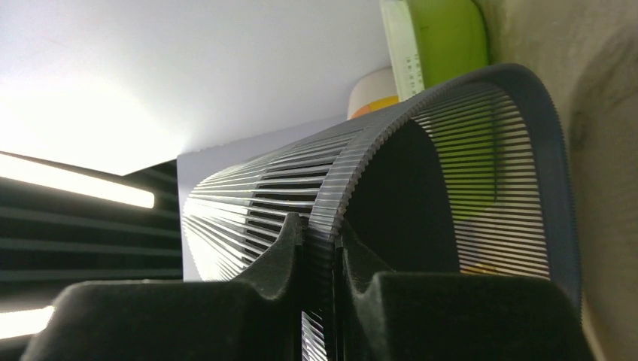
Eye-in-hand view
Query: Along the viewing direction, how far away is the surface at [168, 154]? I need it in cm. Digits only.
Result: 113.0
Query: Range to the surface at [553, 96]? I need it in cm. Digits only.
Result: 22.4
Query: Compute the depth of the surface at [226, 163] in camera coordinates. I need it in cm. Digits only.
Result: 106.3
